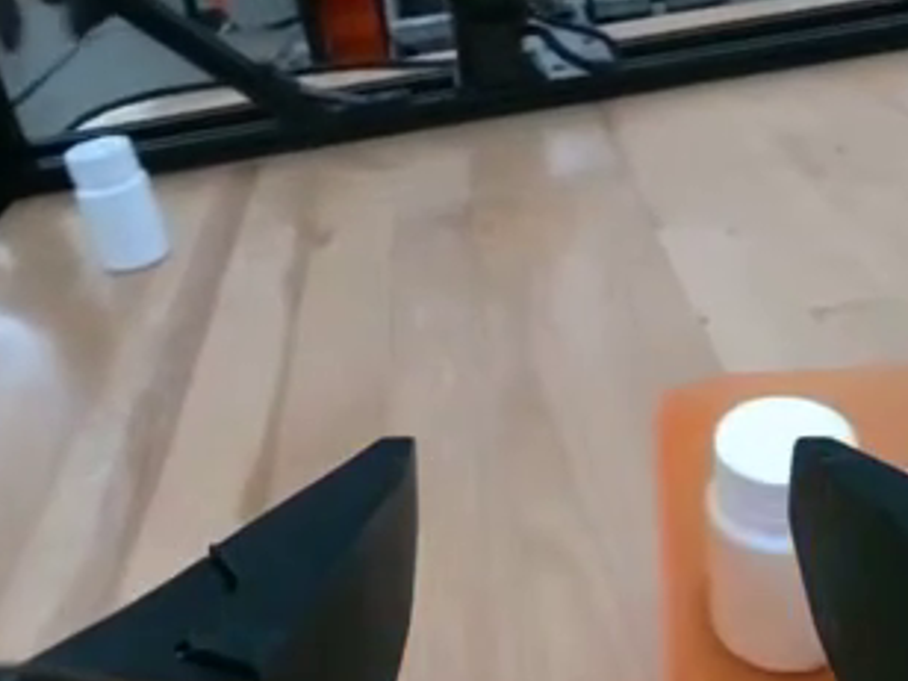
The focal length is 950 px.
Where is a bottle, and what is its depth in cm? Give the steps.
Pixel: (122, 213)
Endpoints: (96, 141), (138, 266)
Size in the image = √((138 − 96)² + (266 − 141)²) = 132 px
True size ≈ 7.3 cm
Distance = focal length × true size ÷ size in the image = 950 × 7.3 ÷ 132 = 52.5 cm
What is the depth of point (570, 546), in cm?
32.0
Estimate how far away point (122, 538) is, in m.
0.355
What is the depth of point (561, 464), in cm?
35.6
